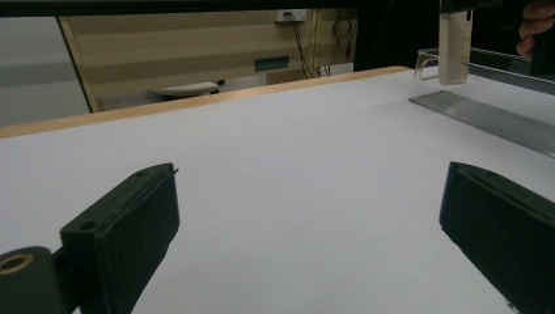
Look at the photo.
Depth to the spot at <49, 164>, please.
273 mm.
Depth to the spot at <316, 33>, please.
1593 mm.
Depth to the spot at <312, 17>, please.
1536 mm.
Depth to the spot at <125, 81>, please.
1276 mm.
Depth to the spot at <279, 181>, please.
257 mm.
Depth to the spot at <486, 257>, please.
77 mm.
